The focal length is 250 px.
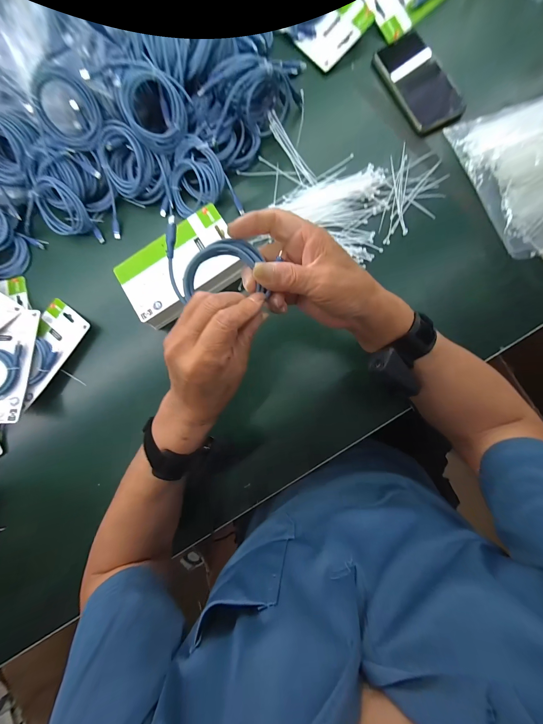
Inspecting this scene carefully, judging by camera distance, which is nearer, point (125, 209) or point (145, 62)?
point (145, 62)

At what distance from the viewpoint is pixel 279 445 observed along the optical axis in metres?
0.381

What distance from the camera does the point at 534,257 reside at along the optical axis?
34.7cm

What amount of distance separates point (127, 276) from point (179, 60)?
0.965 ft

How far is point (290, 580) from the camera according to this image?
0.210 m

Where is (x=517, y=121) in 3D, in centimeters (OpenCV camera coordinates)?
(34.9, -34.0, 35.0)

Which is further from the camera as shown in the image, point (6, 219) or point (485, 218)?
point (6, 219)

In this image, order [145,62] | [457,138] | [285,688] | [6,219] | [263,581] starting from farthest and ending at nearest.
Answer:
1. [6,219]
2. [457,138]
3. [145,62]
4. [263,581]
5. [285,688]

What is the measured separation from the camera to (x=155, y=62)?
327 millimetres

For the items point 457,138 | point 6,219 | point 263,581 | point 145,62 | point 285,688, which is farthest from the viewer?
point 6,219

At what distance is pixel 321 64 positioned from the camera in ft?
1.329

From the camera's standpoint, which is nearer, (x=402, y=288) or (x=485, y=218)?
(x=485, y=218)

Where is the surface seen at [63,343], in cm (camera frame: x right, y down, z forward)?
(-34.1, -3.0, 40.6)

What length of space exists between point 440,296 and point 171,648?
582 millimetres

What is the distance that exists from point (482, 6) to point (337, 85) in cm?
28.8

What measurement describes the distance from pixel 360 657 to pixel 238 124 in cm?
60.3

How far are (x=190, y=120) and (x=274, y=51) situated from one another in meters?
0.216

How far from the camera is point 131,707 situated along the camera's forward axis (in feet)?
0.575

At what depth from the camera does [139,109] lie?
0.381 m

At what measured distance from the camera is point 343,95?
1.327 ft

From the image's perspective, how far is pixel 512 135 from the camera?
345 millimetres

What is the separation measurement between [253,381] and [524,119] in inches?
21.14

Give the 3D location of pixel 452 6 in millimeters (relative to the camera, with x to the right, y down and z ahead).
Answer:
(319, -628, 437)
